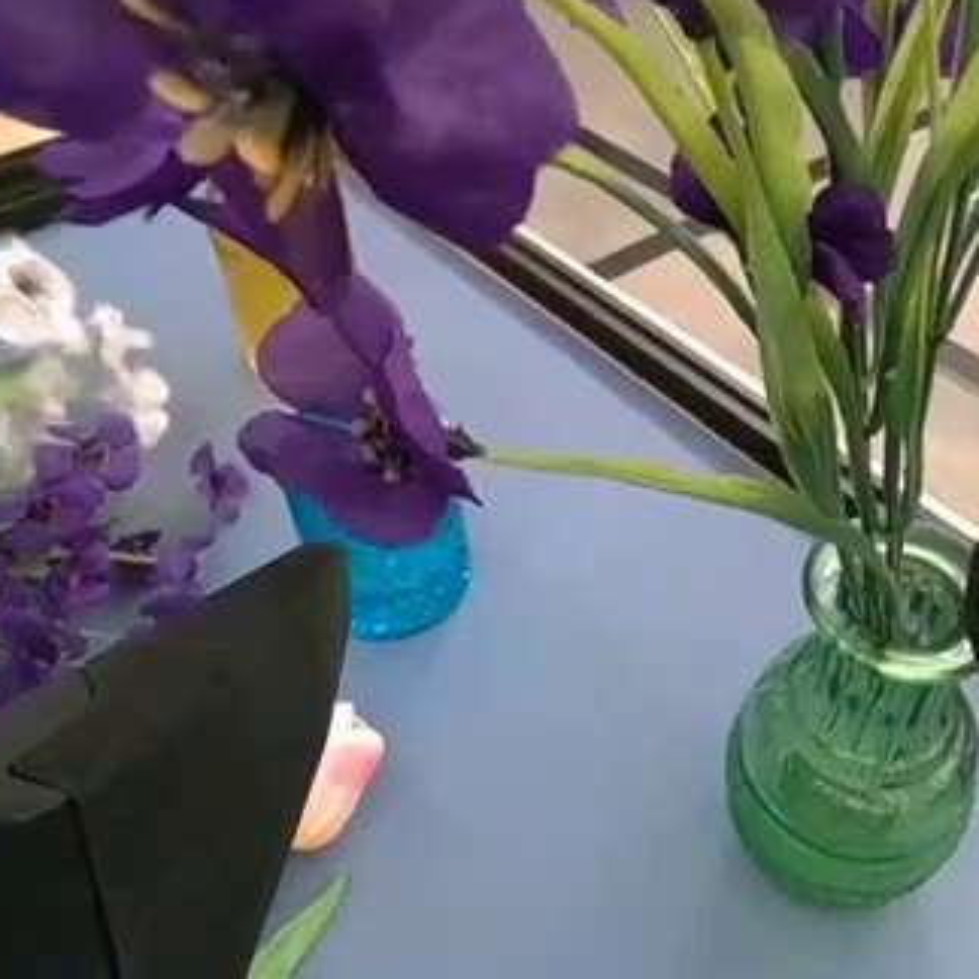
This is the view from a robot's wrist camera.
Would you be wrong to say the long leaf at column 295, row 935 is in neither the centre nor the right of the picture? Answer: No
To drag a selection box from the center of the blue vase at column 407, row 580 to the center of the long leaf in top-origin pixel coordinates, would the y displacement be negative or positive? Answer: Positive
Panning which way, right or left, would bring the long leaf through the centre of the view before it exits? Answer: Left
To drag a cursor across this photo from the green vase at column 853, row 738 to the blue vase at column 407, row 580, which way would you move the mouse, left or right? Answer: Left
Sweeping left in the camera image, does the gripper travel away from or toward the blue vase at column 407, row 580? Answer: Toward
